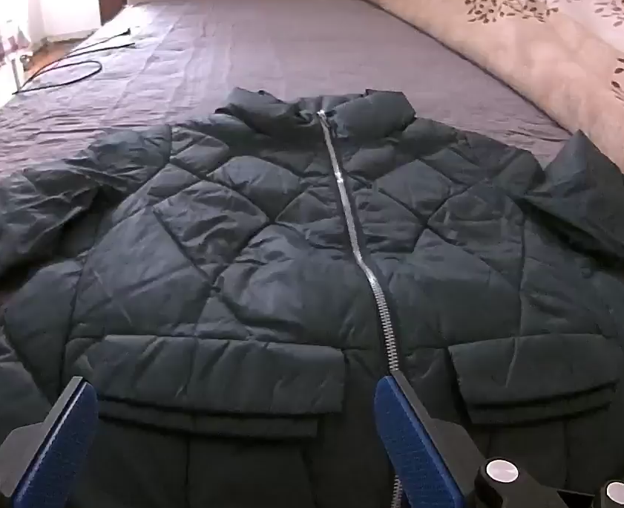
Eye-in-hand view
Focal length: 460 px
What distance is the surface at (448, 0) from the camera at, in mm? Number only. 1209
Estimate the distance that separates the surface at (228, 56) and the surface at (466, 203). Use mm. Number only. 661
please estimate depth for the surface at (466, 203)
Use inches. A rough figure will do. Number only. 17
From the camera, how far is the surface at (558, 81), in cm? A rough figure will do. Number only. 72
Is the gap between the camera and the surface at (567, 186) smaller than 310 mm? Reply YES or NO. NO
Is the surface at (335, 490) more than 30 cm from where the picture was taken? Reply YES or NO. NO
